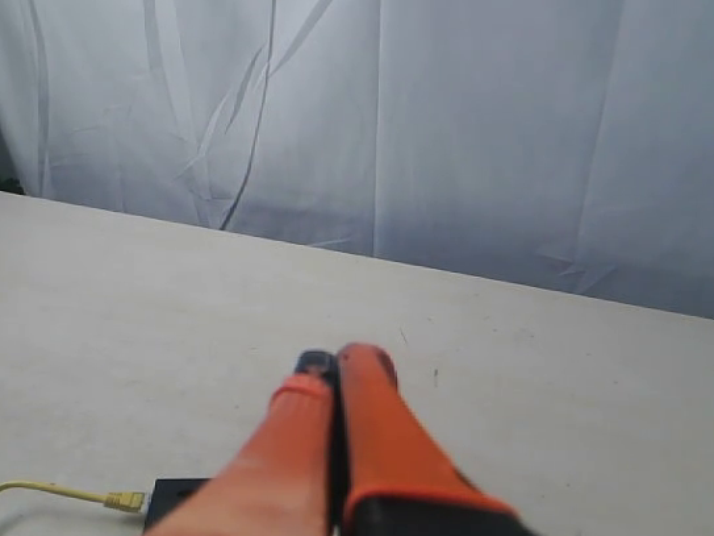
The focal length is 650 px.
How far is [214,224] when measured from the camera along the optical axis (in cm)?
93.6

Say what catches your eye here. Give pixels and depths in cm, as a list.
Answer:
- plug (126, 501): 47.5 cm
- box (174, 497): 47.1 cm

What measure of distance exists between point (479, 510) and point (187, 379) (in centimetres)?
56.1

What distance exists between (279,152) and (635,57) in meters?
0.43

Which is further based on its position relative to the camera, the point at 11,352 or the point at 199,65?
the point at 199,65

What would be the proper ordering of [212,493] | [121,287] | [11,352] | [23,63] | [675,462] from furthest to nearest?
1. [23,63]
2. [121,287]
3. [11,352]
4. [675,462]
5. [212,493]

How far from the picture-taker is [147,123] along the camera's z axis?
88.0 cm

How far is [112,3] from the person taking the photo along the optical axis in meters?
0.80

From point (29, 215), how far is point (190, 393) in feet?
1.39

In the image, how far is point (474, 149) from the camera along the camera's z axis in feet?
2.44

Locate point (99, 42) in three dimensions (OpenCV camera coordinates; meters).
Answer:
(-0.339, -0.296, 0.834)

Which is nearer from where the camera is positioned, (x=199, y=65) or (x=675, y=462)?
(x=675, y=462)

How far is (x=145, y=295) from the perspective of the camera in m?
0.71

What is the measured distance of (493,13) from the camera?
0.66 meters

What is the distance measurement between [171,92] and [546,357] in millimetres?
568

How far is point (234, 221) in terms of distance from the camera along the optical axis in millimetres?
922

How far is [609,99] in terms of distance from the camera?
26.37 inches

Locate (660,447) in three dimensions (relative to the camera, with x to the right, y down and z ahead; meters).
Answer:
(0.248, 0.145, 0.552)
